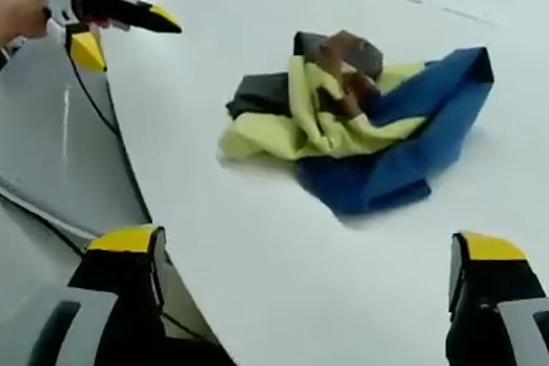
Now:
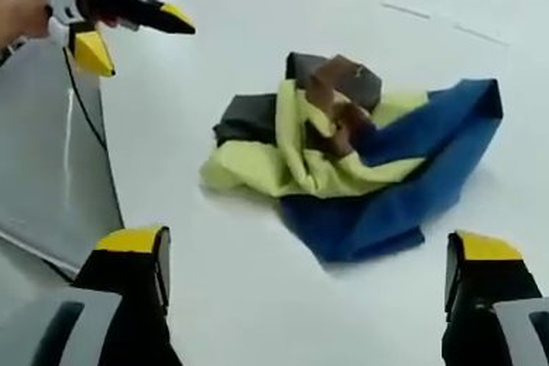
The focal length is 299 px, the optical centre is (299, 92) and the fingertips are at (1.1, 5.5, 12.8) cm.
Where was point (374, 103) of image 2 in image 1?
[377, 72]
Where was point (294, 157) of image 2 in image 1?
[308, 120]
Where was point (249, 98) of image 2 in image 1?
[258, 77]
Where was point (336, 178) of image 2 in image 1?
[348, 138]
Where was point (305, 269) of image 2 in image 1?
[320, 223]
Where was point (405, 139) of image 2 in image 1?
[407, 101]
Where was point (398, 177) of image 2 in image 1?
[403, 134]
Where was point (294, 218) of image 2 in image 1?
[309, 177]
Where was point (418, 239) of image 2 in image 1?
[425, 191]
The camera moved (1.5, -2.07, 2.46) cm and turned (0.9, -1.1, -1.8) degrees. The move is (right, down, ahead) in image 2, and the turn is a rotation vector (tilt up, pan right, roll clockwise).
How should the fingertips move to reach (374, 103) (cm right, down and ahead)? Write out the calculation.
Match in image 1: (377, 72)
Lens distortion: small
Without the rotation = (377, 72) rotated by (-0.9, 1.1, 1.8) degrees = (384, 79)
Shift in y = 79 - 103 = -24 px
Pixels from centre = 79 - 92 = -13 px
Depth = (focal length · move down - pixels from centre · move ahead) / shift = (299 · (-2.07) - (-13) · 2.46) / (-24) = (-618.93 - (-31.98)) / (-24) = -586.95 / (-24) = 24.5 cm
Right of the camera = (x - centre x) · depth / focal length = (374 - 299) · 24.5 / 299 = 6.1 cm
Down from the camera = (y - centre y) · depth / focal length = (103 - 92) · 24.5 / 299 = 0.9 cm
From the fingertips = (right, down, depth) - fingertips = (6.1, 0.9, 24.5) - (1.1, 5.5, 12.8) = (5.0, -4.6, 11.7) cm
Between the fingers? no
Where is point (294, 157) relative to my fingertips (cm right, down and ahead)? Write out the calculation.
Match in image 1: (308, 120)
Lens distortion: small
Without the rotation = (308, 120) rotated by (-0.9, 1.1, 1.8) degrees = (313, 125)
Shift in y = 125 - 157 = -32 px
Pixels from centre = 125 - 92 = 33 px
Depth = (focal length · move down - pixels from centre · move ahead) / shift = (299 · (-2.07) - 33 · 2.46) / (-32) = (-618.93 - 81.18) / (-32) = -700.11 / (-32) = 21.9 cm
Right of the camera = (x - centre x) · depth / focal length = (294 - 299) · 21.9 / 299 = -0.4 cm
Down from the camera = (y - centre y) · depth / focal length = (157 - 92) · 21.9 / 299 = 4.8 cm
From the fingertips = (right, down, depth) - fingertips = (-0.4, 4.8, 21.9) - (1.1, 5.5, 12.8) = (-1.5, -0.7, 9.1) cm
Between the fingers? no
